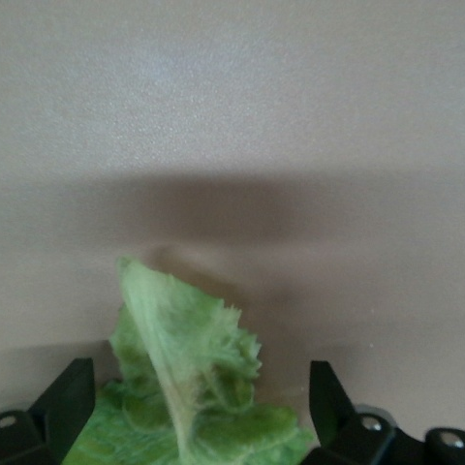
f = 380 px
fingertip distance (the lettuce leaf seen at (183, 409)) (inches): 0.8
